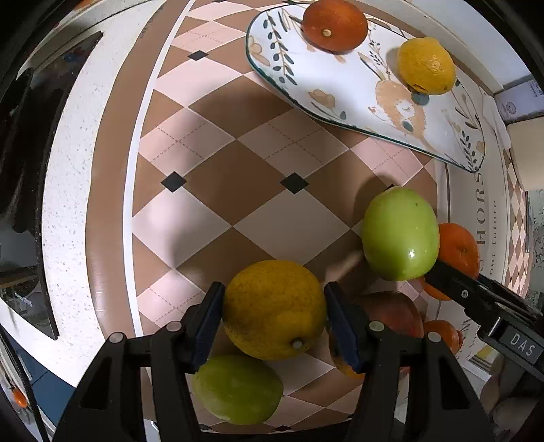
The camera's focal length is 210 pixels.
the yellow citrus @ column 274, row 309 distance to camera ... 3.5 inches.
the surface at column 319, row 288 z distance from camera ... 4.2 inches.
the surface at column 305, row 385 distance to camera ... 5.8 inches.
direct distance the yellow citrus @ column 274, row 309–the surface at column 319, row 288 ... 1.1 inches.
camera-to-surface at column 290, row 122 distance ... 5.4 inches.
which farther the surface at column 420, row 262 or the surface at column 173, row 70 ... The surface at column 173, row 70.
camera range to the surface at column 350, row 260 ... 5.8 inches.
